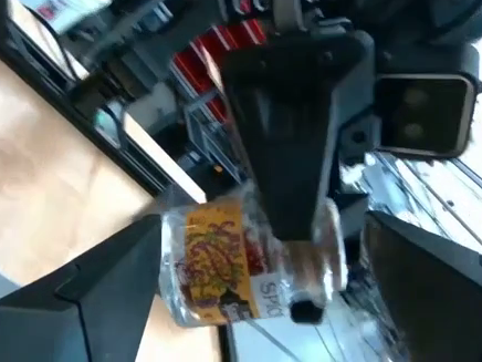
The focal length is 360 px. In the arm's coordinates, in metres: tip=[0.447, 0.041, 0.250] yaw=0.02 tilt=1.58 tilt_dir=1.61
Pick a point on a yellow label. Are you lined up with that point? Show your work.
Yellow label: at (222, 257)
Going straight down, the gripper lands at: (259, 225)
Error right in the picture ≈ 0.002 m
Error up in the picture ≈ -0.002 m
Picture right, in the arm's axes = (cos(yaw), sin(yaw)) = (cos(0.02), sin(0.02)) = (1.000, 0.020)
Picture up, in the arm's axes = (-sin(yaw), cos(yaw)) = (-0.020, 1.000)
Move = error right × picture right + error up × picture up = 0.002 × (1.000, 0.020) + (-0.002) × (-0.020, 1.000) = (0.002, -0.002) m
Goal = tip + move = (0.447, 0.041) + (0.002, -0.002) = (0.449, 0.039) m
Distance to move = √(0.002² + (-0.002)²) = 0.003 m
Lined up (within 0.02 m)? 0.003 < 0.02, so yes
